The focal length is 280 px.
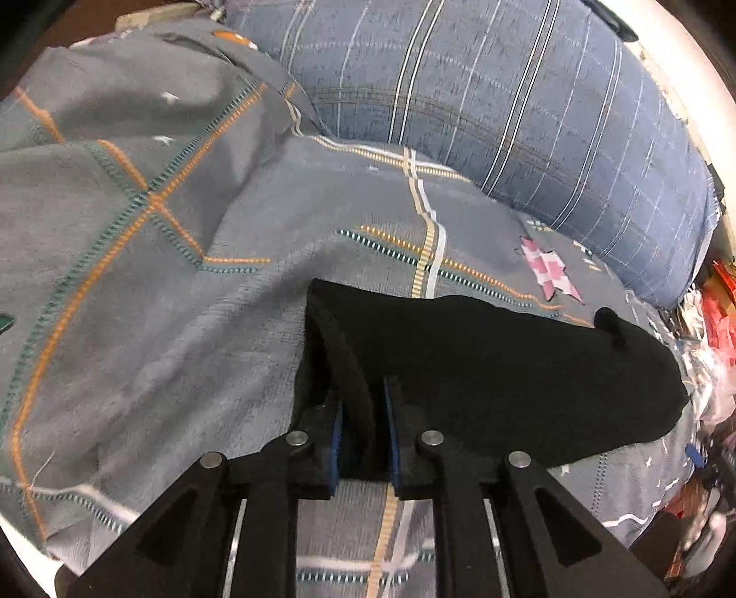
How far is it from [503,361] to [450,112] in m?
0.314

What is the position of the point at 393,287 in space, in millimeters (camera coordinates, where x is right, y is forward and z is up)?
(18, 189, 14)

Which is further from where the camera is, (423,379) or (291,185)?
(291,185)

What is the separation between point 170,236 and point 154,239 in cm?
1.3

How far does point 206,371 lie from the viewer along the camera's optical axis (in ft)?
0.412

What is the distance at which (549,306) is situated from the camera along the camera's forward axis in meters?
0.235

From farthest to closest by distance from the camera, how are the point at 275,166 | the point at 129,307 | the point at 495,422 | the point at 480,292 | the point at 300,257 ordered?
the point at 275,166, the point at 480,292, the point at 300,257, the point at 495,422, the point at 129,307

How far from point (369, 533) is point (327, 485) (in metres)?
0.082

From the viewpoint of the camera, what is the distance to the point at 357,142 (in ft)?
1.043

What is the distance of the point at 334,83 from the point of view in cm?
27.2

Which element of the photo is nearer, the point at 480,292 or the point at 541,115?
the point at 480,292

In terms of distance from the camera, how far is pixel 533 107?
267mm

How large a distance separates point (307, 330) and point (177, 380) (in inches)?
2.90

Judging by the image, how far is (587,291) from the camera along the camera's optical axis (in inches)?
11.43

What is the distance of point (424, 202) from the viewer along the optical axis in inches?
10.57

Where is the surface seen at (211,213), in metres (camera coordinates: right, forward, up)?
(-0.115, 0.179, 0.070)

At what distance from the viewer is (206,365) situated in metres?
0.126

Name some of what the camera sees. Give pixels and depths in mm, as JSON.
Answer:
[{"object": "grey bedsheet", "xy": [137, 299], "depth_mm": 119}]
